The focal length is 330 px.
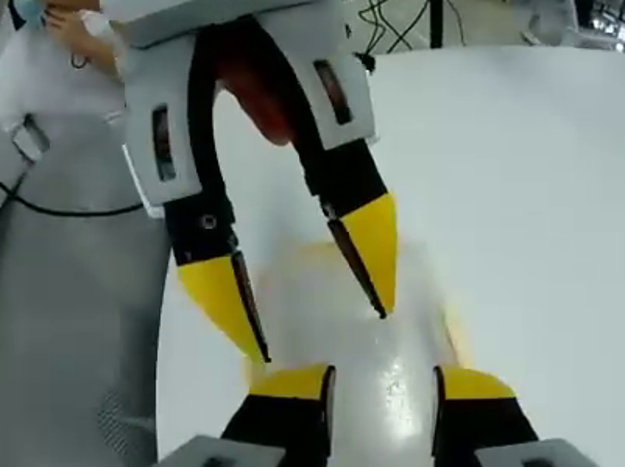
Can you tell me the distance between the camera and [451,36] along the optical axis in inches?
80.34

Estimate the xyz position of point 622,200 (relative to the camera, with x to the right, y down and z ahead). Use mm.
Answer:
(334, -28, 238)

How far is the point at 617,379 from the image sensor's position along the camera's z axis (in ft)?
0.491

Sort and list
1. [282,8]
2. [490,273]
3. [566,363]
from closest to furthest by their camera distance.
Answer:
[282,8]
[566,363]
[490,273]

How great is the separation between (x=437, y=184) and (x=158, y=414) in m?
0.344

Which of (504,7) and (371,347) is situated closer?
(371,347)

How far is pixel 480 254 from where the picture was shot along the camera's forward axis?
254 mm

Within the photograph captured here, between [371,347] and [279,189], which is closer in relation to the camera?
[371,347]

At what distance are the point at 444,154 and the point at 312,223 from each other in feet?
0.552

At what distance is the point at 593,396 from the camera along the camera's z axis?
152mm

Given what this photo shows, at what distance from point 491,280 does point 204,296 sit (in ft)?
0.726

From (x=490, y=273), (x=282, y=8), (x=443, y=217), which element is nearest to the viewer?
(x=282, y=8)

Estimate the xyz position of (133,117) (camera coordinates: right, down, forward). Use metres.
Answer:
(-0.068, -0.039, 0.102)

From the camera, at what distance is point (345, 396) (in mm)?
213

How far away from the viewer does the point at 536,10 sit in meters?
0.999

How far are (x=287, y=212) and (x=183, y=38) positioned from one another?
24.2 cm

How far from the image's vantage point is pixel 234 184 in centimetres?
38.3

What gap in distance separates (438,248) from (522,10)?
399.5 cm

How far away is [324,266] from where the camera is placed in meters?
0.284

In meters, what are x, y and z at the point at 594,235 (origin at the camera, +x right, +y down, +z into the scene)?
(0.264, 0.009, 0.228)

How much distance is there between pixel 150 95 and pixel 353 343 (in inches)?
8.16

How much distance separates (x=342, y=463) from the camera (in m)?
0.183

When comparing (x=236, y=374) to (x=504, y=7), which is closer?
(x=236, y=374)
